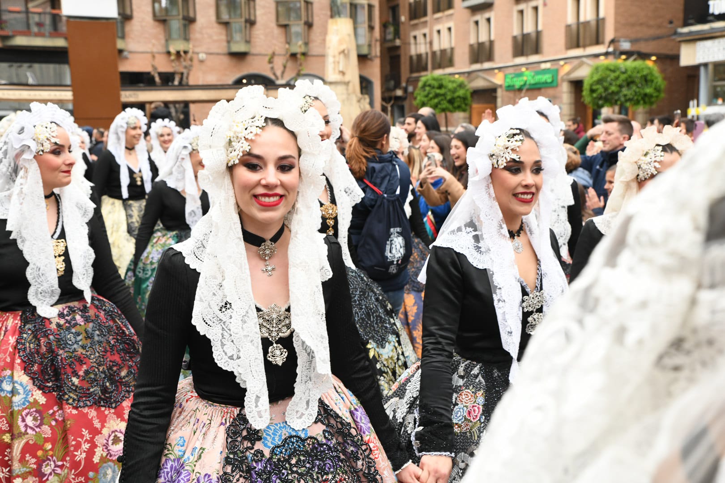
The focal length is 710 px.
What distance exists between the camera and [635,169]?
12.7ft

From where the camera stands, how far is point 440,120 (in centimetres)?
3916

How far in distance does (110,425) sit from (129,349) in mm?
456

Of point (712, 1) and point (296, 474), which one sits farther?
point (712, 1)

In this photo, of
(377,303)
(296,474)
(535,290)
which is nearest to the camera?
(296,474)

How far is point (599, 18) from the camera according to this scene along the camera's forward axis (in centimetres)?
2827

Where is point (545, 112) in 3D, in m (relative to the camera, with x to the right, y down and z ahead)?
(1.30, -0.92, 5.05)

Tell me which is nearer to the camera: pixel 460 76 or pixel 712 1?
pixel 712 1

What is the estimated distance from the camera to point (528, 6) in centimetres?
3256

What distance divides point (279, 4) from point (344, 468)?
35519 millimetres

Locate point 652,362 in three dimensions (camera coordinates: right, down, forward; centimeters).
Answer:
(37, 15, 89)

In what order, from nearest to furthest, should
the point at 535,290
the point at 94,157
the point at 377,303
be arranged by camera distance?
1. the point at 535,290
2. the point at 377,303
3. the point at 94,157

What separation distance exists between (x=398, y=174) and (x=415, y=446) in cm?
305

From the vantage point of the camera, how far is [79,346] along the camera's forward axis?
3.90 m

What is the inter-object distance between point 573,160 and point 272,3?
31176 mm

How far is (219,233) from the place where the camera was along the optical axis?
8.05 ft

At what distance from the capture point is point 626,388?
2.97 feet

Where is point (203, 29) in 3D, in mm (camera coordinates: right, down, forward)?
(-7602, -10154, 34031)

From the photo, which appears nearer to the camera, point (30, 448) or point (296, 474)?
point (296, 474)

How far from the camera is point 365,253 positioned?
5.35 meters

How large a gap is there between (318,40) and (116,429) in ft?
114

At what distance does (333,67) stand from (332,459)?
23.3 metres

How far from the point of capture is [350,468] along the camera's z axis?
2.44 m
